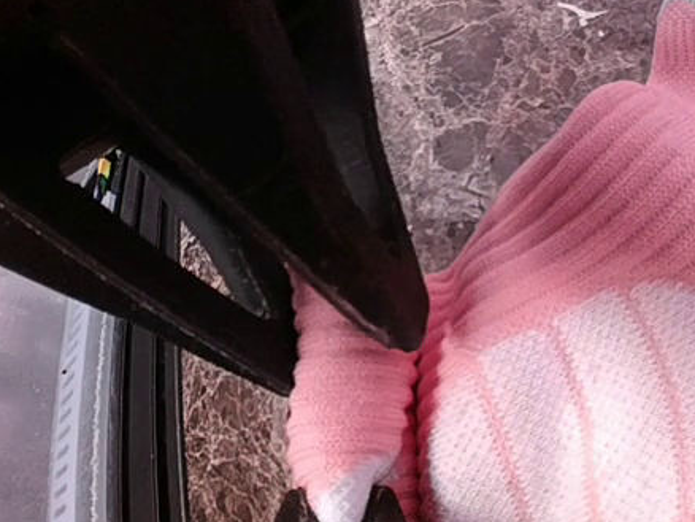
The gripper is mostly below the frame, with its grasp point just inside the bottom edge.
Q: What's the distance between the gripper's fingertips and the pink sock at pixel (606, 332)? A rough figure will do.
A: 58mm.
